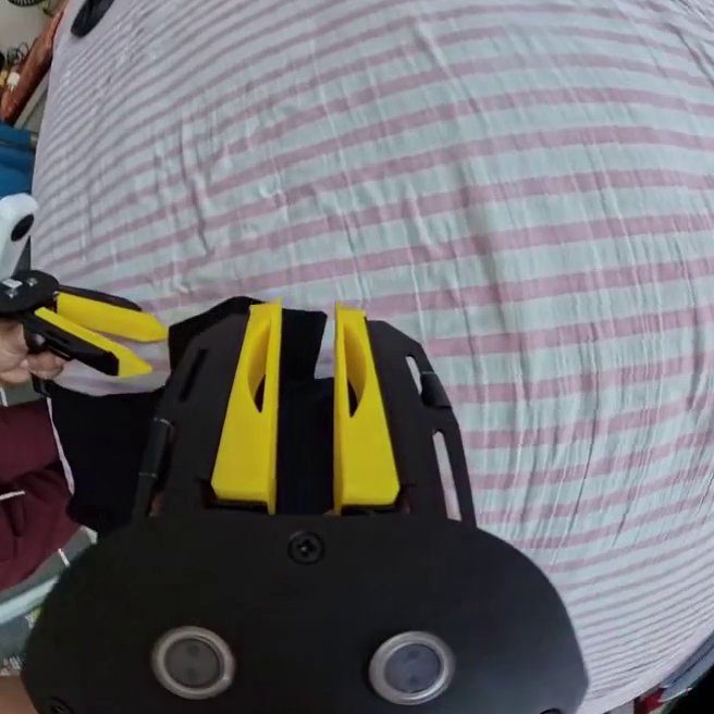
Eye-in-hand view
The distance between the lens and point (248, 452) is 6.8 cm.
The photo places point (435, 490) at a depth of 6.8 cm.
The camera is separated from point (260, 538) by 4.9 cm.
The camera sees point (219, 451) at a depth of 6.6 cm.
